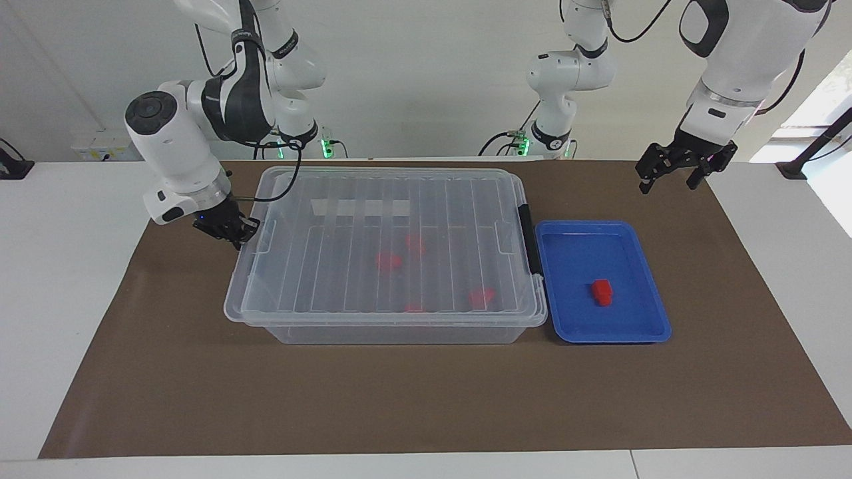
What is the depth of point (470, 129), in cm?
194.5
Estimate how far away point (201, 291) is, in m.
0.98
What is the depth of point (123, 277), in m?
0.99
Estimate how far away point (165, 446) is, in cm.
78.2
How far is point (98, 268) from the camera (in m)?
1.00
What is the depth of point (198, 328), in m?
0.92
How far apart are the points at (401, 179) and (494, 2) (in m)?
0.93
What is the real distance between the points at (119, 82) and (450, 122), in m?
1.39
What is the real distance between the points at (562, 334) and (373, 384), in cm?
42.9
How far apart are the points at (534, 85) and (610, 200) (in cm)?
39.2
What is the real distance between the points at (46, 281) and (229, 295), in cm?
58.5
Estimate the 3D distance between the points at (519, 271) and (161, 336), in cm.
79.5
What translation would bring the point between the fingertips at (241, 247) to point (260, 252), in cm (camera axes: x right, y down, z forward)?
4.4, 1.1, -1.2
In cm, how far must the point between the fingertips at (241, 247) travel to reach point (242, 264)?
5.4
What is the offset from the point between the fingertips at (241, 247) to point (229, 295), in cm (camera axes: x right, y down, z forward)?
1.3, 8.9, -8.1
